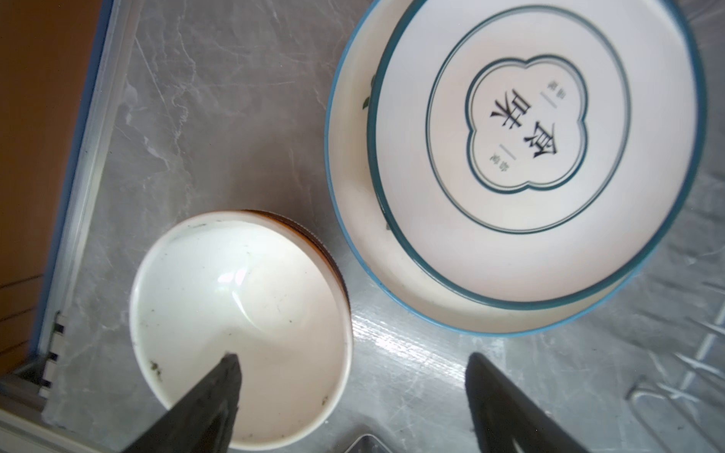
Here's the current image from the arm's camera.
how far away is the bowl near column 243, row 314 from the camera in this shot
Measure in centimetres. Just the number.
18
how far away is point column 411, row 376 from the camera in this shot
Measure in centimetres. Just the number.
22
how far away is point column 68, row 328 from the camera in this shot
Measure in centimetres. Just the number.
22
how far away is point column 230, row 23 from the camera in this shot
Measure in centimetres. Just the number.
18
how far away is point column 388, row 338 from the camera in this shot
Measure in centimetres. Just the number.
21
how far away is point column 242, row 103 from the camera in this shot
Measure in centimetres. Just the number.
18
